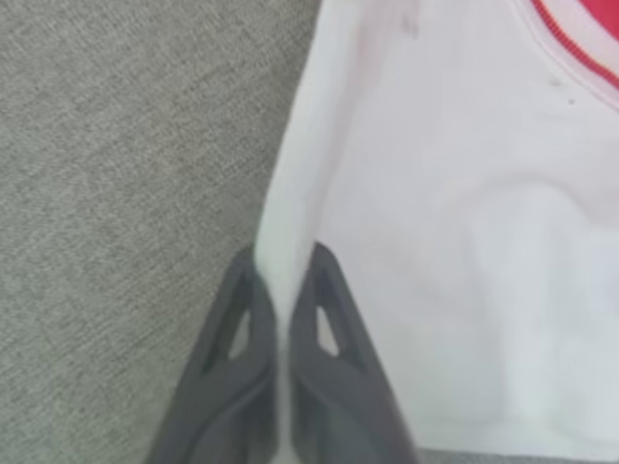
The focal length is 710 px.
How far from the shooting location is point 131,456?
152 mm

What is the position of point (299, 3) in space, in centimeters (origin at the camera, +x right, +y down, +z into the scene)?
(-0.2, -5.6, 17.1)

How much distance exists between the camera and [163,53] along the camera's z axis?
0.168 m

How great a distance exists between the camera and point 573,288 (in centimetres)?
15.6

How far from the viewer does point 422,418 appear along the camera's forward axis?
0.153 meters

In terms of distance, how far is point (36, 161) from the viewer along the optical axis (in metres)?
0.162

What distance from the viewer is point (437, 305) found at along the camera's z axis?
0.509 ft

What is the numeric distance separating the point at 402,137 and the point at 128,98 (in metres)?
0.065

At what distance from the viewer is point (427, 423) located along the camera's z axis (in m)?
0.153

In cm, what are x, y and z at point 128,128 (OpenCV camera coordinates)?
(-4.2, -2.4, 16.4)

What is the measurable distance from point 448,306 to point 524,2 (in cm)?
7.7

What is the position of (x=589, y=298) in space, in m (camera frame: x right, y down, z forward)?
(0.062, 0.015, 0.156)

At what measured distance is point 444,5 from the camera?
0.169 m

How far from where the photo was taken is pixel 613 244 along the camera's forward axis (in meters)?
0.155

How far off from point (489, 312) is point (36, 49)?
4.81 inches

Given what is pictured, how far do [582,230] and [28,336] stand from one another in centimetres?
12.4

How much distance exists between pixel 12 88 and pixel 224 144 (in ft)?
0.172

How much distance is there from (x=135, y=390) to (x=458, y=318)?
0.072m
